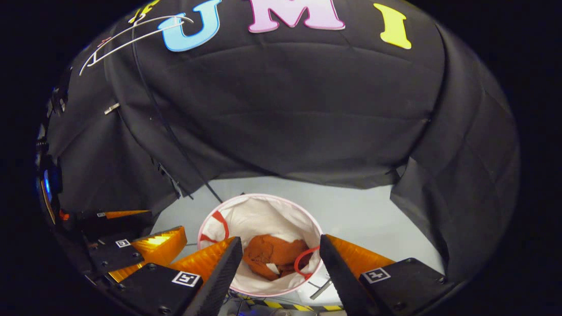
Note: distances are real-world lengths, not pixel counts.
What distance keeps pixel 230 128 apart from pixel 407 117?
35.70 inches

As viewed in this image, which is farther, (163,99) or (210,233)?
(163,99)

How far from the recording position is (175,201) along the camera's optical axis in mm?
1000

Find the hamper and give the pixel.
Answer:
(256, 216)

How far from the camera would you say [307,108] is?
668 millimetres

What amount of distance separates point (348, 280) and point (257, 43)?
2.234 ft

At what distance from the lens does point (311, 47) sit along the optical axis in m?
0.45

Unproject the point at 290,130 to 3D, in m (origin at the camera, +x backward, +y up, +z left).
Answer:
(-0.770, 0.150, -0.044)

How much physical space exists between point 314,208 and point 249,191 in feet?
1.62

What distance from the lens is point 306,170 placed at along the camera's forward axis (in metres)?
1.02

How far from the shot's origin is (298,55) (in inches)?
18.91

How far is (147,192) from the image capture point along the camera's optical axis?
83.6 centimetres

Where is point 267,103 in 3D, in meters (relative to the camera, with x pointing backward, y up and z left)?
(-0.658, 0.261, 0.055)

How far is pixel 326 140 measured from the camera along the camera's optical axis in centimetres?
80.6

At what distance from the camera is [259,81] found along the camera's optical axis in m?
0.57

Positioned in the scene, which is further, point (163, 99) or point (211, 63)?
point (163, 99)

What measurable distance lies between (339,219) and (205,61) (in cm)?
123.9

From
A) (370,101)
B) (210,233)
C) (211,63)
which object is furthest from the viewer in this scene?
(370,101)
